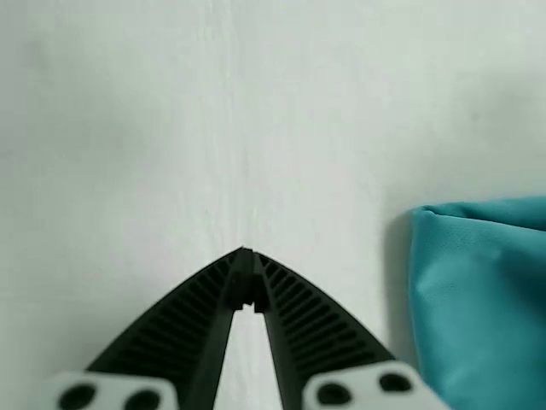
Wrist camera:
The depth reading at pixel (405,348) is 23 cm.
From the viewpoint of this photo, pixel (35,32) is 20 cm away.
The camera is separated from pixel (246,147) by 21 cm.
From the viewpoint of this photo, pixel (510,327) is 22 cm away.
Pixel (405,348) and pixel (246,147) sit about 15 cm from each other.
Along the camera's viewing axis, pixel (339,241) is 22 cm out.
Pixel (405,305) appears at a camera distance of 23 cm.
